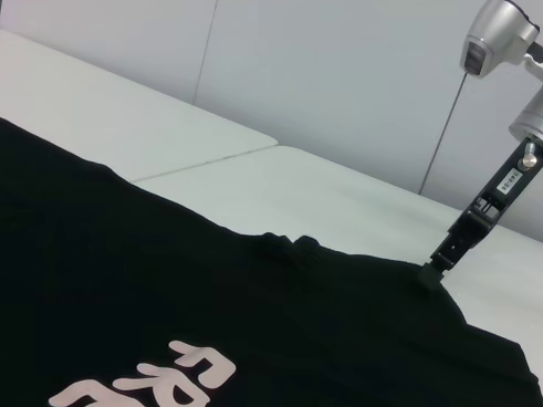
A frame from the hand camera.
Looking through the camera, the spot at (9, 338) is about 35.3 cm away.
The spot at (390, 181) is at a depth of 86.7 cm.
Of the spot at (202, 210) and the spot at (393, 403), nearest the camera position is the spot at (393, 403).
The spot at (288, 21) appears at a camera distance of 87.6 cm.
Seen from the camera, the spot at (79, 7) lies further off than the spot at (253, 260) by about 47.8 cm.
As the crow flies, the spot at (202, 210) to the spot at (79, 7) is 53.9 cm.
